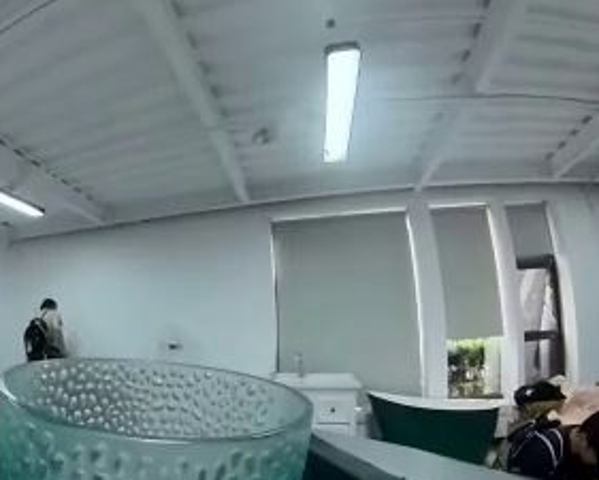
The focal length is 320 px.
The camera is separated from the spot at column 118, row 101 by 2.02 meters.
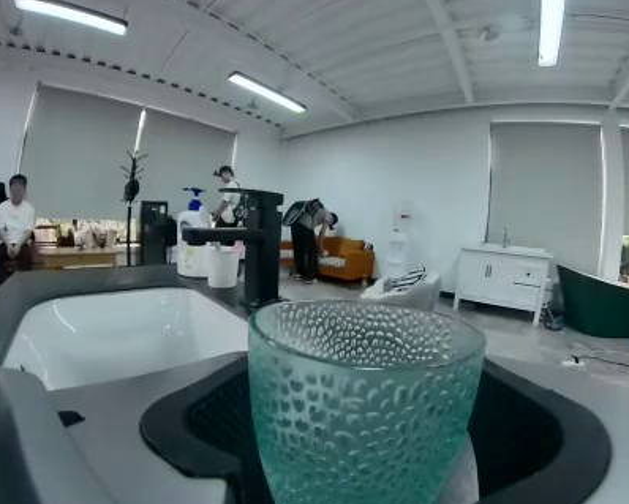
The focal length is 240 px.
The camera is separated from the spot at column 416, row 255 by 3.22 meters.
